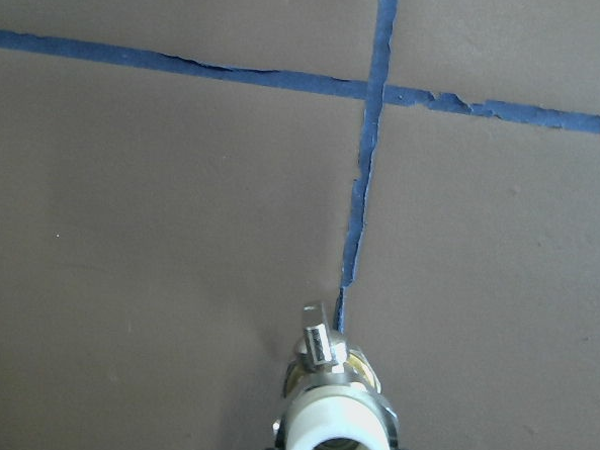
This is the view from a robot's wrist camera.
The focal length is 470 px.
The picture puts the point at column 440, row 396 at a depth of 25 cm.
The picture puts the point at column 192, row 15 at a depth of 26 cm.
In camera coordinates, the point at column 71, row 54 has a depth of 26 cm.
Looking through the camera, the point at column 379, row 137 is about 25 cm away.
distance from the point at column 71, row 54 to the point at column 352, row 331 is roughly 21 cm
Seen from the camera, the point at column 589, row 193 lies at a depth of 25 cm.
